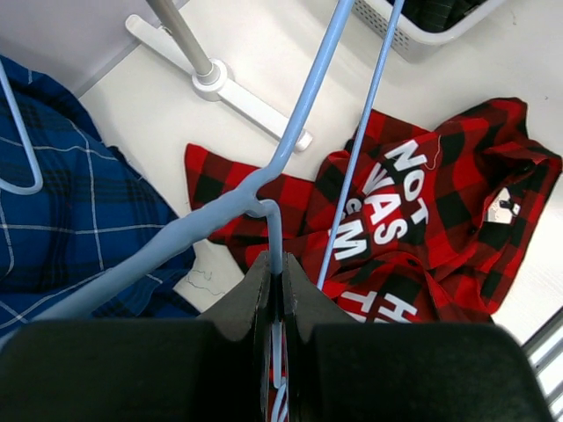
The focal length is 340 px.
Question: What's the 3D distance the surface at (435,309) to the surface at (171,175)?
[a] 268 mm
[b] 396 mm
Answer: b

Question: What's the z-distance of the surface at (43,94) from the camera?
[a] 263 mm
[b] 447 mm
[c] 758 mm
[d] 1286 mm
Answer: b

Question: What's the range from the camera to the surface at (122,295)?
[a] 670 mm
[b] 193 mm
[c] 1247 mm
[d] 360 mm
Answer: d

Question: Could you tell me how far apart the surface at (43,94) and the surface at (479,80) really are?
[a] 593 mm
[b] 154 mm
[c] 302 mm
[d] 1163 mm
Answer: a

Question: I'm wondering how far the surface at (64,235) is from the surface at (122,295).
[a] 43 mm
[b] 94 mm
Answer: b

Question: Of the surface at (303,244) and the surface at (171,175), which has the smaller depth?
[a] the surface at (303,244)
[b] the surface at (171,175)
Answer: a

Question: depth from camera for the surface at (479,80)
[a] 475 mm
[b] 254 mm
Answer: a

